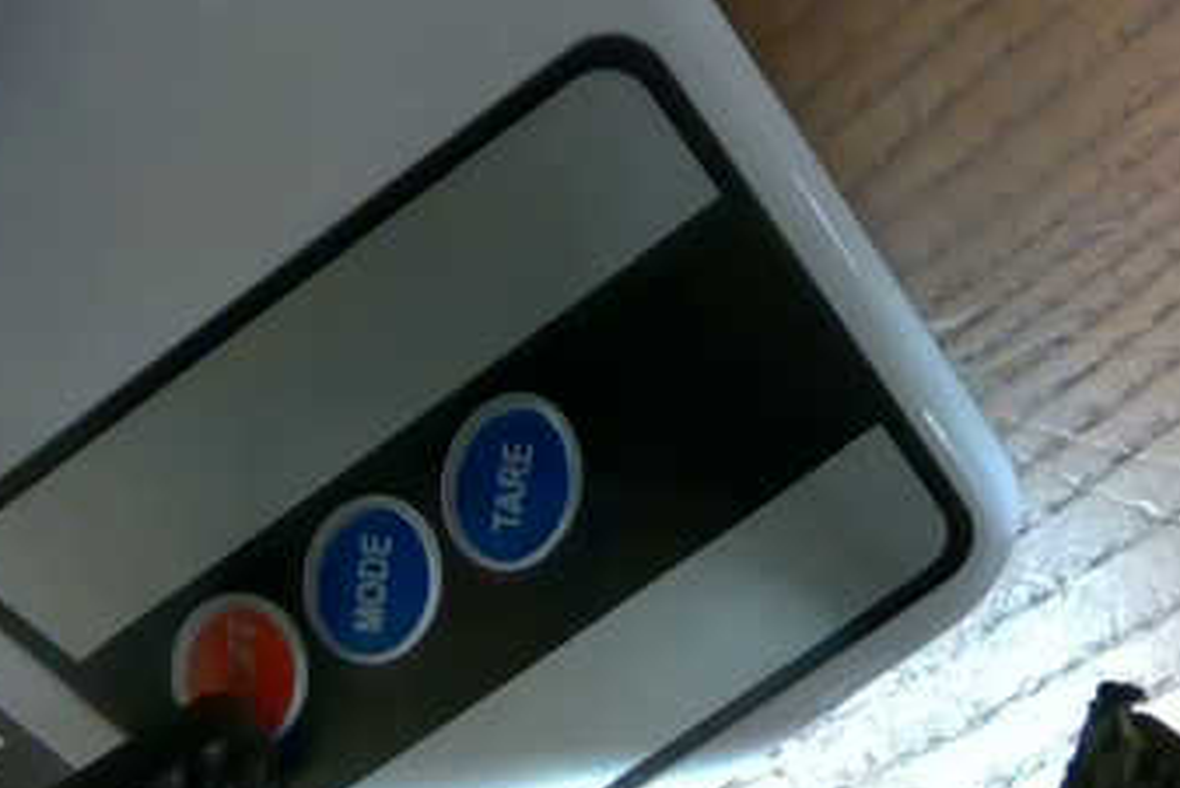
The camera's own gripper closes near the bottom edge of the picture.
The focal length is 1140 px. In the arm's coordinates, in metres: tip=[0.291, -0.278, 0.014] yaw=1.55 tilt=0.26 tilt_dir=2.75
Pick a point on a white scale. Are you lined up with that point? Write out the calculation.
White scale: at (229, 299)
Where the gripper would land: (667, 739)
Gap right in the image ≈ -0.033 m
Gap up in the image ≈ 0.041 m
Image right, in the arm's axes = (cos(yaw), sin(yaw)) = (cos(1.55), sin(1.55)) = (0.021, 1.000)
Image up, in the arm's axes = (-sin(yaw), cos(yaw)) = (-1.000, 0.021)
Move = gap right × image right + gap up × image up = -0.033 × (0.021, 1.000) + 0.041 × (-1.000, 0.021) = (-0.042, -0.032) m
Target = tip + move = (0.291, -0.278) + (-0.042, -0.032) = (0.249, -0.310) m
Distance to move = √((-0.042)² + (-0.032)²) = 0.053 m
Lined up (within 0.02 m)? 0.053 ≥ 0.02, so no
